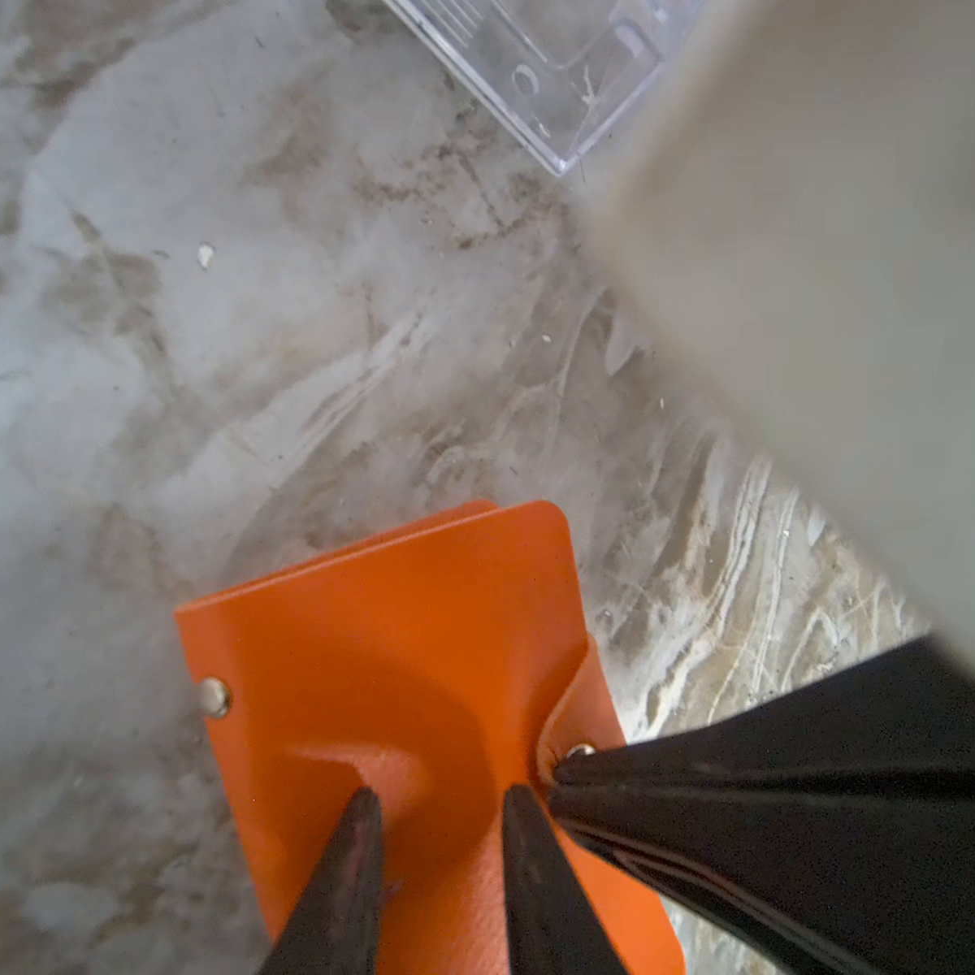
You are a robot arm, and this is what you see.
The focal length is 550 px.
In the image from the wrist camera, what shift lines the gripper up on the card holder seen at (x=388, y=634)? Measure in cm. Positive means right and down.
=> [-0.8, -2.6]
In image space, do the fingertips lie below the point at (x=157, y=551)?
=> yes
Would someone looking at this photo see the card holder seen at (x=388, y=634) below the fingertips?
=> no
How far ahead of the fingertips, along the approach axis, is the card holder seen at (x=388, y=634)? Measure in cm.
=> 1.7
